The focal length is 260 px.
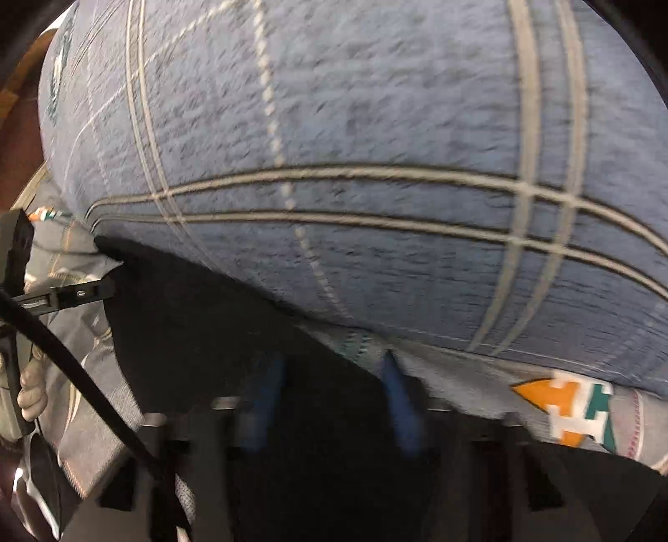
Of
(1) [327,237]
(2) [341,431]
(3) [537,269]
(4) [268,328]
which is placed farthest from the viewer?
(4) [268,328]

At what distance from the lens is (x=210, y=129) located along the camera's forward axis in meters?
0.071

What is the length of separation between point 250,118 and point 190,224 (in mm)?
69

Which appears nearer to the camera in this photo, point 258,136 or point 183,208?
point 258,136

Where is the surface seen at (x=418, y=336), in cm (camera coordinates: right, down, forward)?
(4.2, 2.4, 11.7)

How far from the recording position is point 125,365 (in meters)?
0.142

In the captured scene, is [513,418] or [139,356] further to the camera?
[139,356]

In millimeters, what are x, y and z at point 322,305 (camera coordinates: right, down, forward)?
(-3, 9, 124)

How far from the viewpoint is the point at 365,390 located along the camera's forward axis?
122mm

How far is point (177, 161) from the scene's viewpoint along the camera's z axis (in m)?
0.085

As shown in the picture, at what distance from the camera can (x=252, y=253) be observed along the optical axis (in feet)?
0.362

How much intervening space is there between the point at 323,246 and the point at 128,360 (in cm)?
17.2

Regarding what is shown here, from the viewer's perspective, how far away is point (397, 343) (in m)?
0.137

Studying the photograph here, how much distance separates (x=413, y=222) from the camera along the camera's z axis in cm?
7.0

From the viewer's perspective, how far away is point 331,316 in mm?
134

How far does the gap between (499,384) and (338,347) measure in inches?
3.88

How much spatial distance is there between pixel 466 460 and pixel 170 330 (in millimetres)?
180
